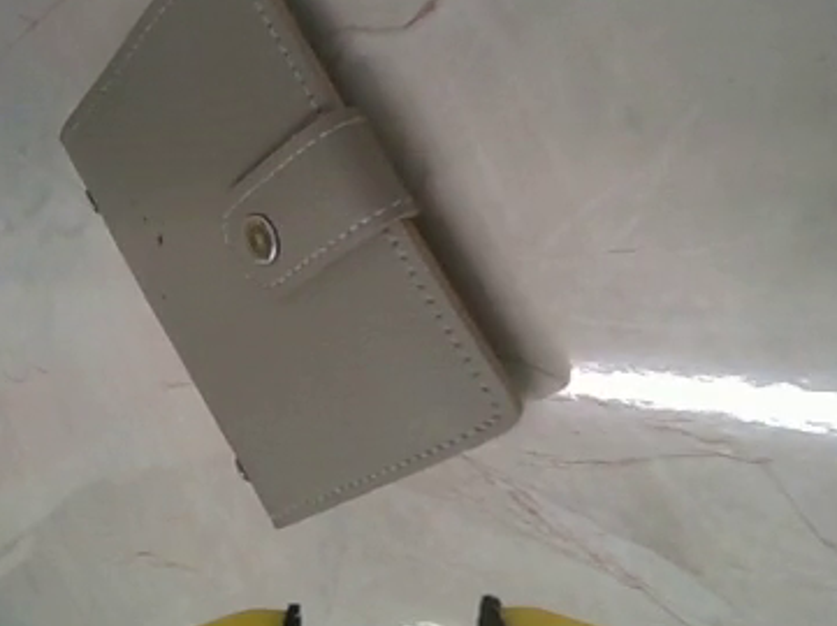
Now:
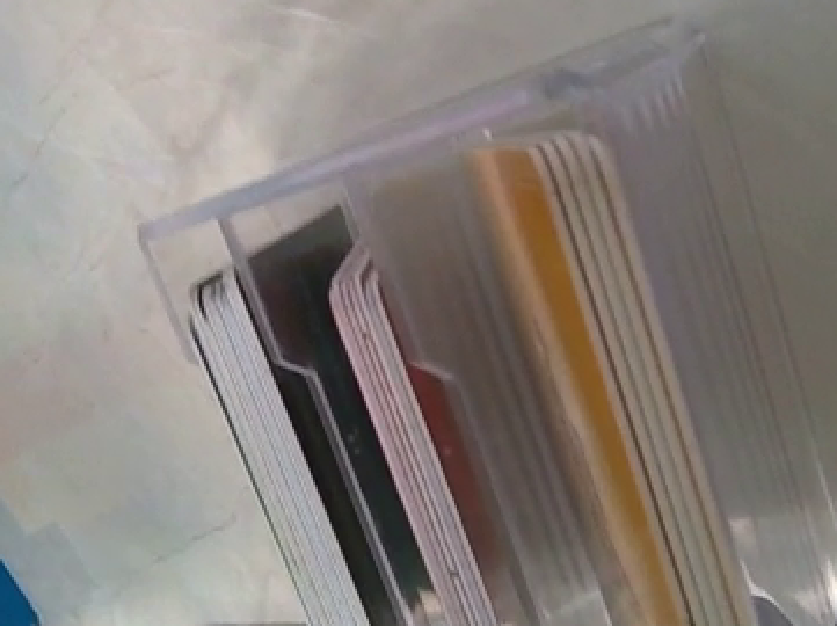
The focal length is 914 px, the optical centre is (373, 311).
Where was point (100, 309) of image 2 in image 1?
out of view
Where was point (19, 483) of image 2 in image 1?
out of view
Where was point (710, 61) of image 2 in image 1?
out of view
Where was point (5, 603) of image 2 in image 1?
out of view
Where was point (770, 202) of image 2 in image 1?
out of view
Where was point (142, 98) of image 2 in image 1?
out of view
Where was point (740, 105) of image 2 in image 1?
out of view
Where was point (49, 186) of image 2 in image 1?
out of view
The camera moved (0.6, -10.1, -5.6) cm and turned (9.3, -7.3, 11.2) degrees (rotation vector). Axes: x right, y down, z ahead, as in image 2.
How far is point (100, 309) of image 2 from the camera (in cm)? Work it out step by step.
Same point in image 1: out of view, so can't triangulate
Depth by eye: about 26.7 cm
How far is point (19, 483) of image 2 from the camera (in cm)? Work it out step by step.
Same point in image 1: out of view, so can't triangulate
Depth by eye: about 37.4 cm
